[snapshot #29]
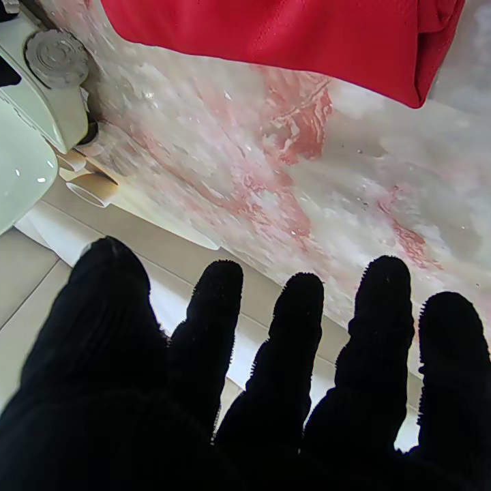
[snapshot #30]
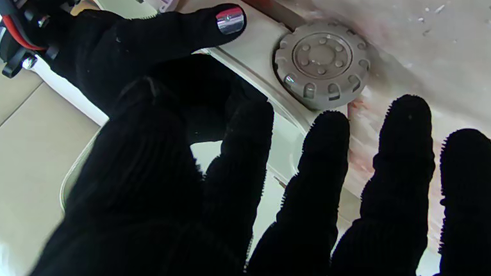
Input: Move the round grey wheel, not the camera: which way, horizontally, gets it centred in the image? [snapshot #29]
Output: right
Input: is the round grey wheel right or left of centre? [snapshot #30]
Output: right
